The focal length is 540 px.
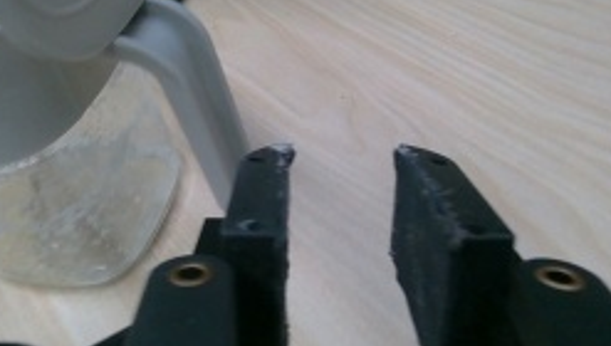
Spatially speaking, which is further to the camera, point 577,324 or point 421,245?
point 421,245

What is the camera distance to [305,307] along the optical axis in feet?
0.589

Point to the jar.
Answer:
(18, 142)

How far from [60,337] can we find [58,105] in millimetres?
86

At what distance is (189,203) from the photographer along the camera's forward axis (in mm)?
213

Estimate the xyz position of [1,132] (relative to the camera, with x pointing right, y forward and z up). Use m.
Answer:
(-0.076, 0.132, 0.010)

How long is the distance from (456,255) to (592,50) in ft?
0.721

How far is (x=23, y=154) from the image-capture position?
140 millimetres

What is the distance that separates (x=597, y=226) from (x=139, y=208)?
15.9cm

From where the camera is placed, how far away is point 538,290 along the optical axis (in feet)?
0.221

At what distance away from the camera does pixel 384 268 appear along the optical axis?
186mm

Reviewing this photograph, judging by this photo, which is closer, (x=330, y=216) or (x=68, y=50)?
(x=68, y=50)

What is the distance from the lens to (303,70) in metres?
0.258

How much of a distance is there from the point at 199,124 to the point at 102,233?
56 mm

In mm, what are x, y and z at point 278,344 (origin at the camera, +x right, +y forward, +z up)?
(-4, 78, -24)

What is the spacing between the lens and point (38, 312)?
0.186 meters

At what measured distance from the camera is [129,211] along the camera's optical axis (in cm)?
18.2

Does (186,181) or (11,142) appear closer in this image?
(11,142)
